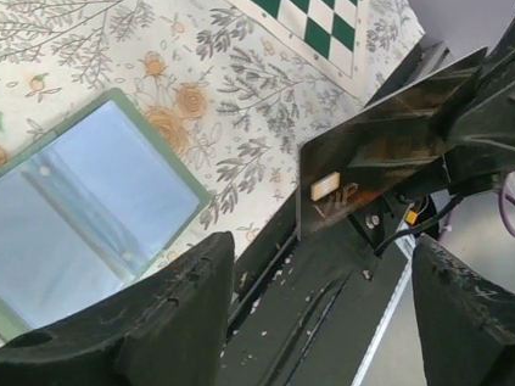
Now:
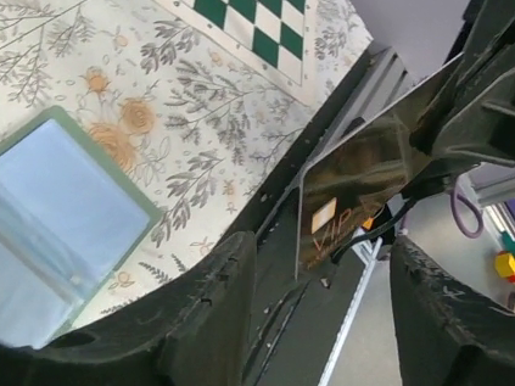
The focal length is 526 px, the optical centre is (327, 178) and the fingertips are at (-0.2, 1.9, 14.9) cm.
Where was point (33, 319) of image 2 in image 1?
[88, 290]
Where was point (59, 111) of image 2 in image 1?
[118, 93]
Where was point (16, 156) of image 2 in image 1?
[77, 135]
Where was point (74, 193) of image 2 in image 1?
[129, 172]
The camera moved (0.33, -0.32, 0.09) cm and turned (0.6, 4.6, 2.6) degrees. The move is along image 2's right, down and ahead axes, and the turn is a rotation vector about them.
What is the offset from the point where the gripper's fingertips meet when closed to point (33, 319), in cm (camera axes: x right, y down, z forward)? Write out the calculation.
In image 1: (88, 290)
Lens distortion: small
With the camera's turn undone = (88, 290) rotated by (-0.6, -4.6, -2.6) degrees = (40, 313)
Shift in x = 40 - 33 = 7 px, too small to triangulate
Depth by eye ≈ 29.0 cm
Right of the camera ≈ -16.4 cm
Down from the camera ≈ 7.9 cm
Offset = (right, down, depth) - fingertips = (-16.4, 7.9, 29.0) - (-0.2, 1.9, 14.9) = (-16.2, 6.0, 14.1) cm
Between the fingers? no
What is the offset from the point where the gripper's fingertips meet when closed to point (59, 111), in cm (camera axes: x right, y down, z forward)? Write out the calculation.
In image 1: (118, 93)
Lens distortion: small
With the camera's turn undone = (118, 93) rotated by (-0.6, -4.6, -2.6) degrees = (64, 107)
Shift in x = 64 - 59 = 5 px, too small to triangulate
Depth by eye ≈ 34.4 cm
Right of the camera ≈ -17.7 cm
Down from the camera ≈ -4.4 cm
Offset = (right, down, depth) - fingertips = (-17.7, -4.4, 34.4) - (-0.2, 1.9, 14.9) = (-17.5, -6.3, 19.5) cm
Between the fingers? no
